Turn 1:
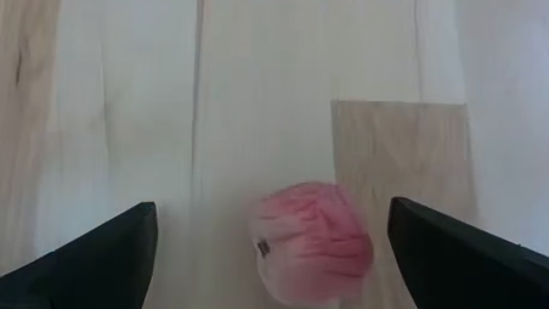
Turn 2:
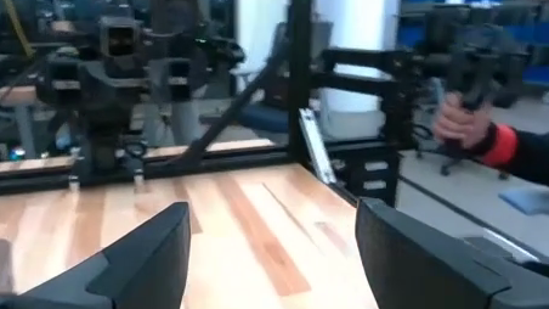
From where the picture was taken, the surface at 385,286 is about 9 cm away.
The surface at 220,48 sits 193 cm from the camera.
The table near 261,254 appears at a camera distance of 47 cm.
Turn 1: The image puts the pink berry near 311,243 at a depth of 10 cm.
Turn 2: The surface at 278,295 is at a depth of 40 cm.
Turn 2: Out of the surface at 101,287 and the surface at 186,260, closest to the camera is the surface at 101,287.
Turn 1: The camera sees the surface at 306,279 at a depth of 10 cm.
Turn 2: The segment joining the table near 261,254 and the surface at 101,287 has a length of 43 cm.
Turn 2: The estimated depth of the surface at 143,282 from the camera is 7 cm.
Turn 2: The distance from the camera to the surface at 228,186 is 67 cm.
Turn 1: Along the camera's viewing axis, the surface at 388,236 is 12 cm out.
